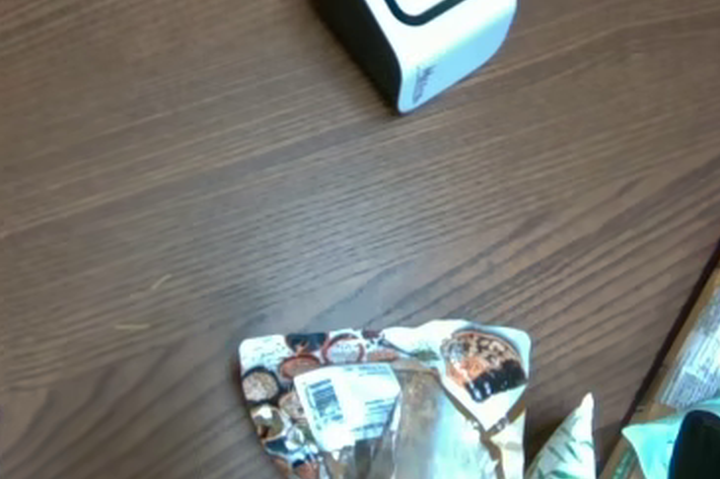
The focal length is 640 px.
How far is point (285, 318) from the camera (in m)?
0.365
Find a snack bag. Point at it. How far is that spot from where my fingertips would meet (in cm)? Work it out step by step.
Where the fingertips would meet: pixel (315, 447), depth ≈ 9.5 cm
Snack bag: pixel (387, 409), depth ≈ 31.4 cm
Forward = object depth − fingertip depth = 31.4 − 9.5 = 21.9 cm
Right of the fingertips ≈ 3.3 cm
Down from the fingertips ≈ 5.8 cm
Distance = √(forward² + right² + down²) = √(21.9² + 3.3² + 5.8²) = 22.9 cm
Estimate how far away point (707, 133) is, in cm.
42.7
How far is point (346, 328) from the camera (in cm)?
36.7
